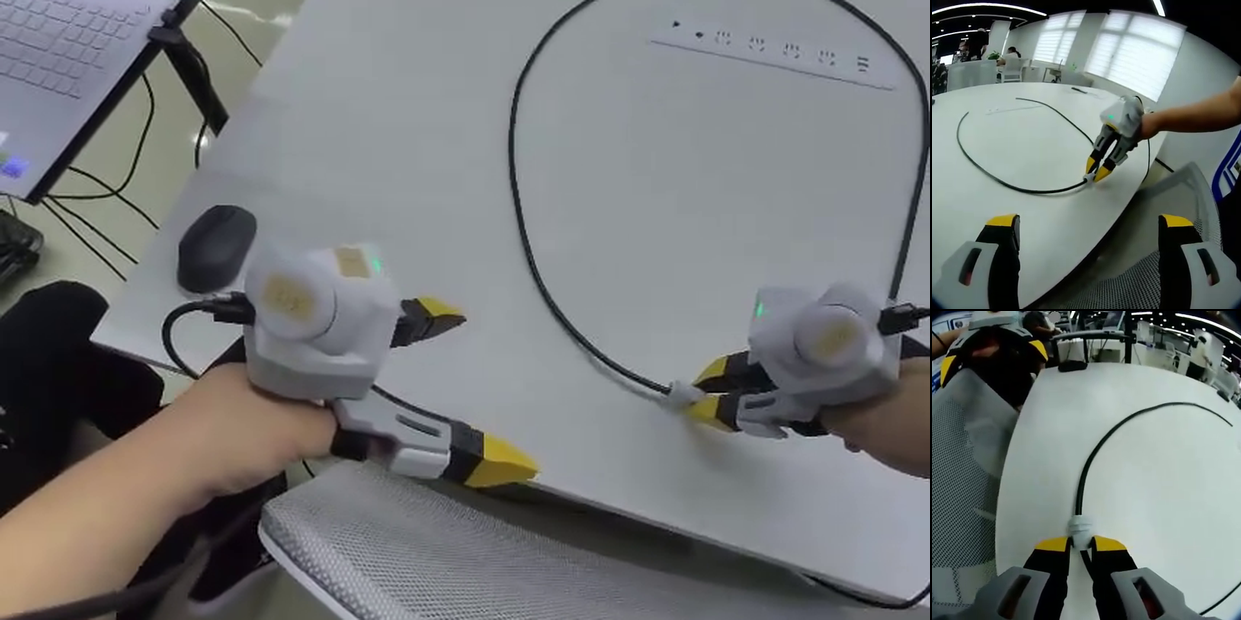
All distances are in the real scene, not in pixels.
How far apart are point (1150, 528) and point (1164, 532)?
2.0 cm

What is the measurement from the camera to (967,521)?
0.130m

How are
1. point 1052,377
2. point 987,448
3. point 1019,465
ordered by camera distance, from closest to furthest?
point 1019,465 < point 987,448 < point 1052,377

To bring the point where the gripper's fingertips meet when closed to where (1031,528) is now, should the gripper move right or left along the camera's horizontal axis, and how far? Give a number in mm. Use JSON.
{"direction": "left", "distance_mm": 54}

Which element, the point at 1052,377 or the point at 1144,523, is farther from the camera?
the point at 1052,377

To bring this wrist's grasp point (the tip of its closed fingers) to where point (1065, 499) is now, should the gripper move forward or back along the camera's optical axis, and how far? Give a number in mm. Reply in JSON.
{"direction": "forward", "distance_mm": 28}

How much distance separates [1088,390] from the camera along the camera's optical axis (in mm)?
286

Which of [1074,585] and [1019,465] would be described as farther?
[1019,465]

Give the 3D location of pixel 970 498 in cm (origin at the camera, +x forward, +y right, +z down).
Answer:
(14.8, -17.8, 5.0)

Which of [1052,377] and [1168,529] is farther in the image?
[1052,377]

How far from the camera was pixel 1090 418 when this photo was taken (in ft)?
0.740

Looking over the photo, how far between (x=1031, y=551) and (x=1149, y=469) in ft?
0.575

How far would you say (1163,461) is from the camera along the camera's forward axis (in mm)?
175

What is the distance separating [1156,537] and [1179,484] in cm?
8.0

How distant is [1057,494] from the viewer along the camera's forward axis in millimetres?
154

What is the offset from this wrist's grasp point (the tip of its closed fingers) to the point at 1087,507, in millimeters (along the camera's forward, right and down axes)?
(22, 8, -20)

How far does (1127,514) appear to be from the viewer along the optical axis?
0.139 meters

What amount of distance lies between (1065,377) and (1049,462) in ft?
1.031

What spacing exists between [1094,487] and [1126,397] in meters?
0.221

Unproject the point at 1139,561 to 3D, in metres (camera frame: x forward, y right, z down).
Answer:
(0.110, 0.058, 0.099)

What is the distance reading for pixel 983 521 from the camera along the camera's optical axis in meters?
0.153

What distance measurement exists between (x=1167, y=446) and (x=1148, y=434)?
0.036 metres

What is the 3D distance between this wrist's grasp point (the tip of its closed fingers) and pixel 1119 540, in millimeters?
43

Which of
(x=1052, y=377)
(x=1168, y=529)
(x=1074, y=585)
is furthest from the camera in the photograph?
(x=1052, y=377)

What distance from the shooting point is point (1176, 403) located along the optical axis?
10.39 inches

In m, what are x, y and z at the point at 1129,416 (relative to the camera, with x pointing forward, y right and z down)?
(0.221, 0.076, -0.087)

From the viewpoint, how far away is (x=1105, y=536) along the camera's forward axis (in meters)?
0.128
